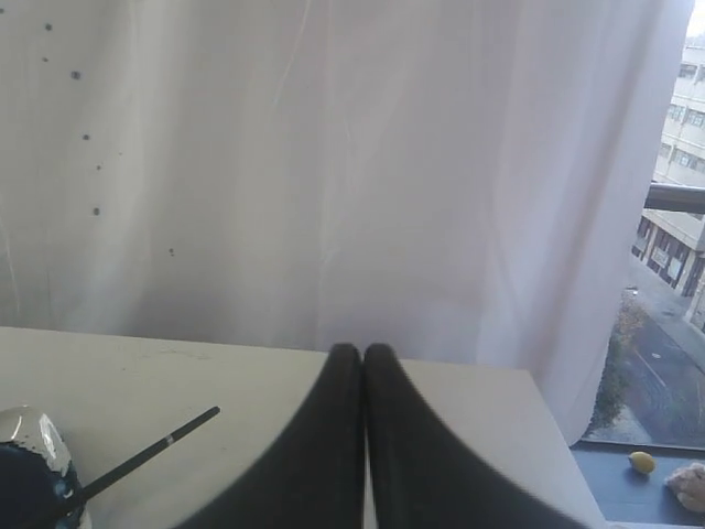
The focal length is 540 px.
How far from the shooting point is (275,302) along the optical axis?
82.0 centimetres

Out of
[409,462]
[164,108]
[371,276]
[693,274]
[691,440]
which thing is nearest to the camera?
[409,462]

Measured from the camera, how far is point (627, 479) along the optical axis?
5.050 ft

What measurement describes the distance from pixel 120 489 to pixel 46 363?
243mm

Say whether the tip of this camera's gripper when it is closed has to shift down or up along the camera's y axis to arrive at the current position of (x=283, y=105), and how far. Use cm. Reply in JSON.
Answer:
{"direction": "up", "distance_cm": 21.2}

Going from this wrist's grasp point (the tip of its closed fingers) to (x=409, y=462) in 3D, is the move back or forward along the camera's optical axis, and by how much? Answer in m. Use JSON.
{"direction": "back", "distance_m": 0.047}

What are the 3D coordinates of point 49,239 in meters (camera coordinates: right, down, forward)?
(-0.443, -0.003, 0.803)

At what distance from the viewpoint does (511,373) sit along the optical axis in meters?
0.76

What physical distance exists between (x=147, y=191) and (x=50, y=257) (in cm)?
19.5

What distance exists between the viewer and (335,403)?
0.09 m

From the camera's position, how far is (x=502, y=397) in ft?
2.30

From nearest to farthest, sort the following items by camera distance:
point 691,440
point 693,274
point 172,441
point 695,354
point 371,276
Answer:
point 172,441
point 371,276
point 691,440
point 695,354
point 693,274

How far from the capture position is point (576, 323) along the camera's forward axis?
803 millimetres

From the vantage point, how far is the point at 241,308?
82.4 centimetres

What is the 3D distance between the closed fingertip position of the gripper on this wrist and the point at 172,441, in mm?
497

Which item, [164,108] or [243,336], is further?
[243,336]

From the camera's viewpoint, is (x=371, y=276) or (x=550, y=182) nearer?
(x=550, y=182)

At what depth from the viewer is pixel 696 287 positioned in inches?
102.03

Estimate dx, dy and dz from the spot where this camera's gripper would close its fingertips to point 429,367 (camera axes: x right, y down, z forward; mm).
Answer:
(106, 139, 626)

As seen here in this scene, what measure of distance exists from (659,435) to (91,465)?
1.78 m

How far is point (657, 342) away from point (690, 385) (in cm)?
31.0

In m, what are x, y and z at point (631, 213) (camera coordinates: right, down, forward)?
(0.380, -0.038, 0.740)

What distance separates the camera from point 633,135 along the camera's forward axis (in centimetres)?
71.4

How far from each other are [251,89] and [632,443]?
1.63 metres

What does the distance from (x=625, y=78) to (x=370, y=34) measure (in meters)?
0.33

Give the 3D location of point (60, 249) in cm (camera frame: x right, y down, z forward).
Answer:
(-42.9, 1.2, 80.7)

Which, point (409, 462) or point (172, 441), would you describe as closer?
point (409, 462)
